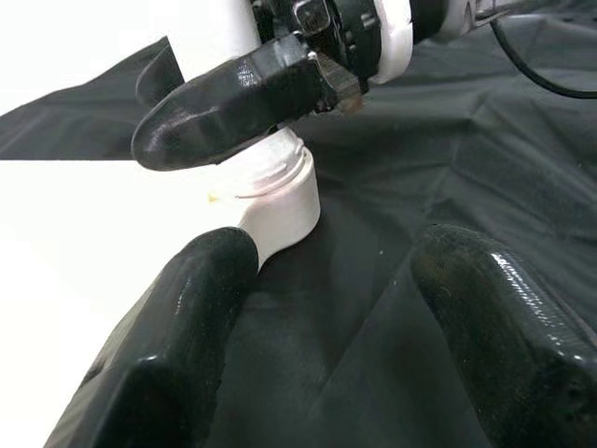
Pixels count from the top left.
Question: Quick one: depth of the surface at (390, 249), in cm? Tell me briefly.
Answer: The distance between the lens and the surface at (390, 249) is 19.3 centimetres.

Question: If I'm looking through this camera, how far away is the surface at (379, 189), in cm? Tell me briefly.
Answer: The surface at (379, 189) is at a depth of 23.2 centimetres.

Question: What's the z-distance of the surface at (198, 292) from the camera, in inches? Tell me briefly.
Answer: The camera sees the surface at (198, 292) at a depth of 2.7 inches.

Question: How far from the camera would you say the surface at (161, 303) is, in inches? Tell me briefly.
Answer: Seen from the camera, the surface at (161, 303) lies at a depth of 2.5 inches.

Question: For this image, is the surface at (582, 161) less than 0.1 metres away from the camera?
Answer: No.

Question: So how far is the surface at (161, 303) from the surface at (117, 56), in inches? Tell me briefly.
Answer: The 3D distance between the surface at (161, 303) and the surface at (117, 56) comes to 22.9 inches.

